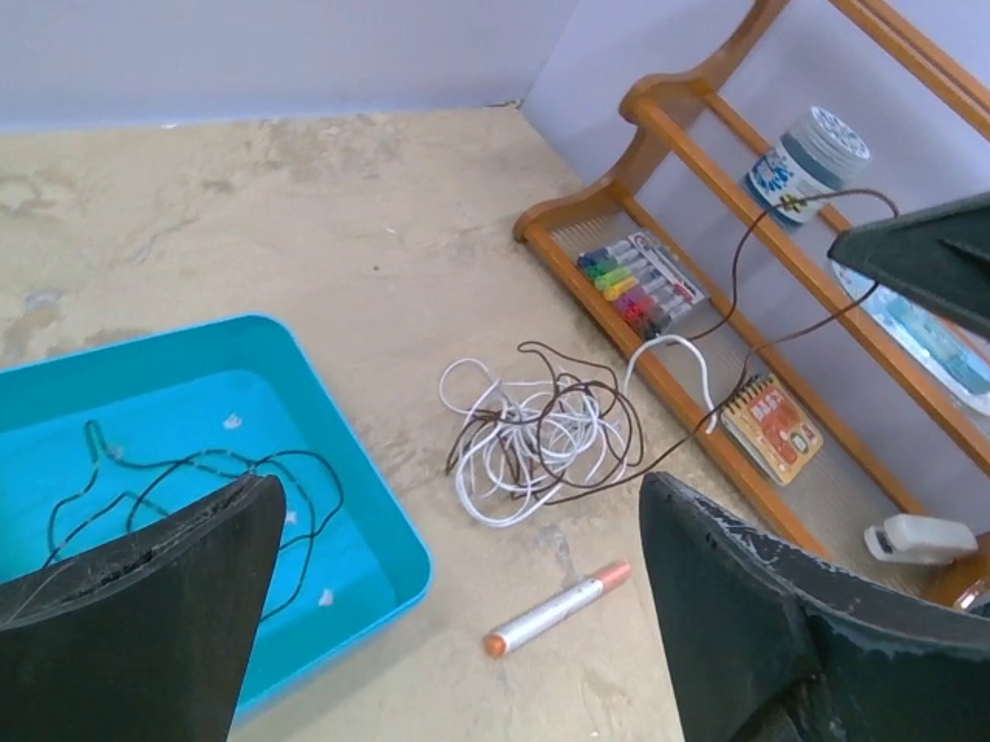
Query: Sideways, where's the blue tray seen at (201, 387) compared to the fingertips? Give it in inches. Digits only. Positive means right.
Result: -6.5
Query: How much more must the gripper move forward for its fingers to be level with the blue tray? Give it in inches. Digits only.
Result: 7.1
